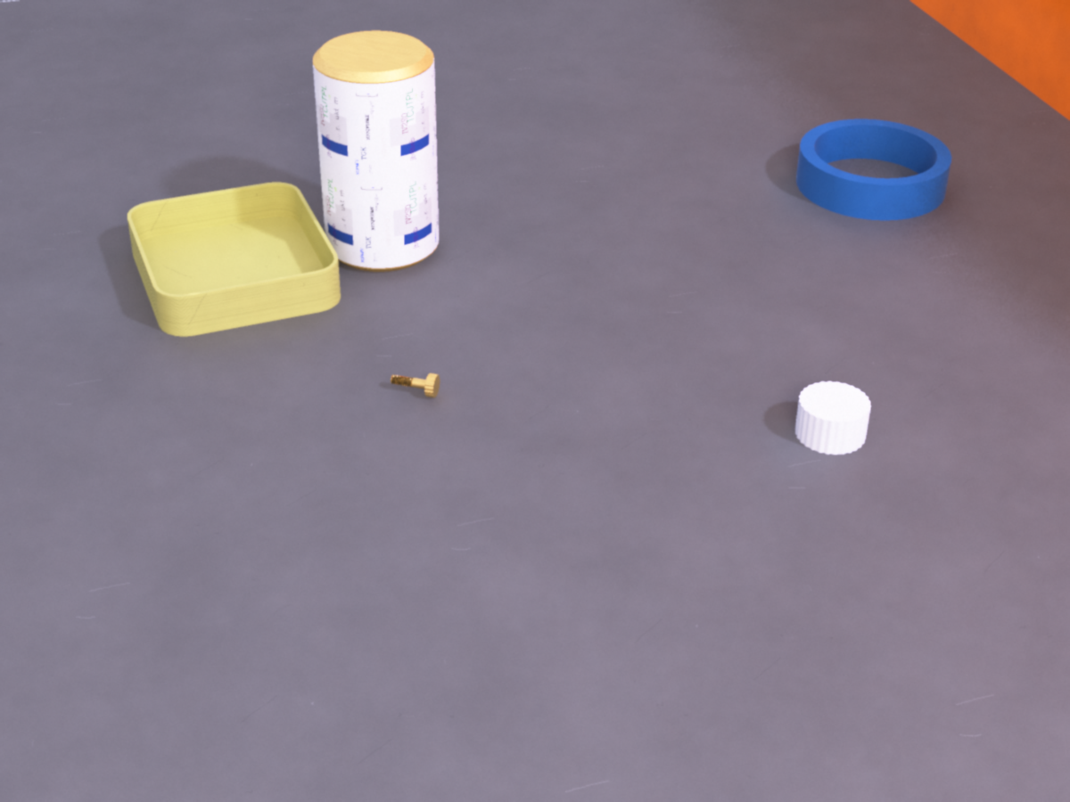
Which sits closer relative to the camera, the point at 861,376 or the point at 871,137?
the point at 861,376

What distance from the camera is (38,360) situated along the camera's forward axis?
2.752 ft

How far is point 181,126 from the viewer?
107.4 cm

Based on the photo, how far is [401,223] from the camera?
90.0cm

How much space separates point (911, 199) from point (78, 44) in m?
0.624

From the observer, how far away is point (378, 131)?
86.4cm

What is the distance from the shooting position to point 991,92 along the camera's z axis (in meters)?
1.136

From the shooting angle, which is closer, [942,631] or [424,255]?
[942,631]

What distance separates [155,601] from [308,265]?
0.935 feet

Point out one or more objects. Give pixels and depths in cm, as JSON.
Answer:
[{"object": "bolt", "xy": [420, 383], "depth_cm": 81.2}, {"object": "cap", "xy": [832, 418], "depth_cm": 77.0}]

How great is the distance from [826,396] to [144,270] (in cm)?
37.9

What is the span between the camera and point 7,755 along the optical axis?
2.014ft

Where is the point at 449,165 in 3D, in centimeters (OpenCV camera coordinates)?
(-5.5, -15.2, 103.1)

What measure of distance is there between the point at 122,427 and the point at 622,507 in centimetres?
25.2

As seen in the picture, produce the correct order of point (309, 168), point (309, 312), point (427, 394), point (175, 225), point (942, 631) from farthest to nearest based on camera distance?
point (309, 168) > point (175, 225) > point (309, 312) > point (427, 394) > point (942, 631)

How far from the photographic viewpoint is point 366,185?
0.883 m

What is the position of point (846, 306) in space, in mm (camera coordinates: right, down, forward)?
(174, -53, 893)

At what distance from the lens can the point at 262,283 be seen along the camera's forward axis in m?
0.859
